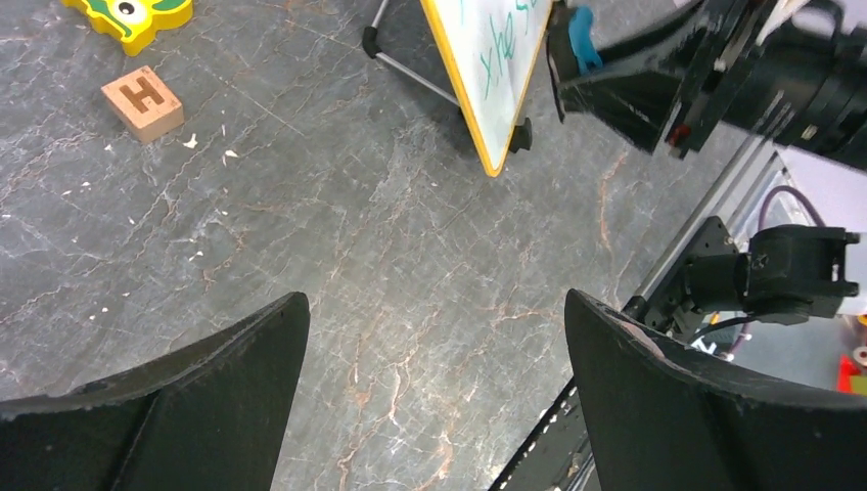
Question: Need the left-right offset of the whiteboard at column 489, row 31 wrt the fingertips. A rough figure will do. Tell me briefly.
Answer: 4 centimetres right or so.

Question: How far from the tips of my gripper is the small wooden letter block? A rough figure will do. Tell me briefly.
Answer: 23 centimetres from the fingertips.

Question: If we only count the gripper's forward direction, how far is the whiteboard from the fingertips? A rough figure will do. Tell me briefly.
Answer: 22 centimetres in the pointing direction.

